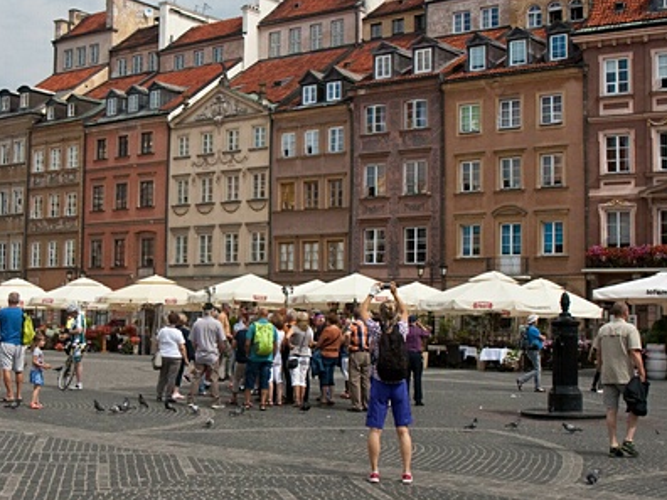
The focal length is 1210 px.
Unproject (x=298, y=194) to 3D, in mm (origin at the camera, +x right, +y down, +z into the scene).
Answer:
(-1500, -2401, 52202)

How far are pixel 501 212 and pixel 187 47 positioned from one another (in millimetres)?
23613

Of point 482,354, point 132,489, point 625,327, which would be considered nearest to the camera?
point 132,489

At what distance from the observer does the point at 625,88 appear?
44.3 meters

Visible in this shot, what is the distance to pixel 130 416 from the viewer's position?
1817 cm

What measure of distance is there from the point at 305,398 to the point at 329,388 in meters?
0.87

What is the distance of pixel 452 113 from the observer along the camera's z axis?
48.2m

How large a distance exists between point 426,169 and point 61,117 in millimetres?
22733

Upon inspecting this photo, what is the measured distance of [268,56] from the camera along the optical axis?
6039cm

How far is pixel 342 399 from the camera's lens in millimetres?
22740

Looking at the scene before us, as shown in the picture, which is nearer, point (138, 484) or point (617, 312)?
point (138, 484)

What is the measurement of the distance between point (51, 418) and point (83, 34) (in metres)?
54.2

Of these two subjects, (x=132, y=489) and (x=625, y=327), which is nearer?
(x=132, y=489)

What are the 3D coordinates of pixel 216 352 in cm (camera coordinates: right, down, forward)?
(-204, 179, 2104)

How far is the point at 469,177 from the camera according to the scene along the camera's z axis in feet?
156

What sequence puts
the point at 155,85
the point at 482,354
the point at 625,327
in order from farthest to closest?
the point at 155,85 > the point at 482,354 > the point at 625,327

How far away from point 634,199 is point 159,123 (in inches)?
936

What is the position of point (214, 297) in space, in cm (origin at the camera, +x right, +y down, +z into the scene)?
(-350, 139, 3550)

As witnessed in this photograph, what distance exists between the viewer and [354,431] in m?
16.6

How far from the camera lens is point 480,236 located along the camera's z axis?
4688cm

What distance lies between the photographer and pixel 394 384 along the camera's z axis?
11.6 meters

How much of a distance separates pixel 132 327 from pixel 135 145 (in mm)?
13220

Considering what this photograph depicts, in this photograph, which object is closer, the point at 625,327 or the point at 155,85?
the point at 625,327
